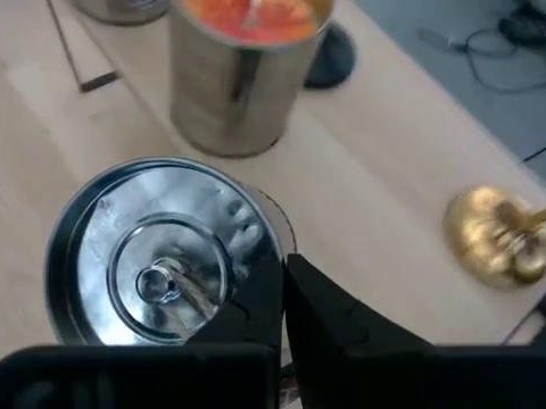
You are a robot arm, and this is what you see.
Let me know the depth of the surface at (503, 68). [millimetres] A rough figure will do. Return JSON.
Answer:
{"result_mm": 1947}
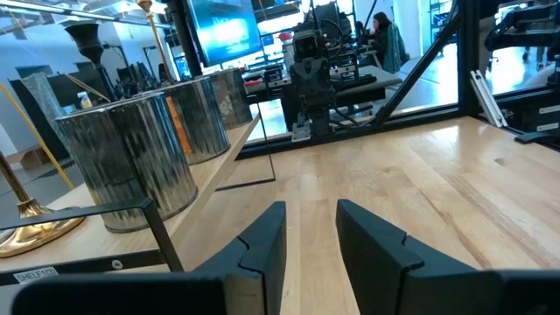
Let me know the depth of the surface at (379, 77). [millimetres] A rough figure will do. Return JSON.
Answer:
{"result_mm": 1028}
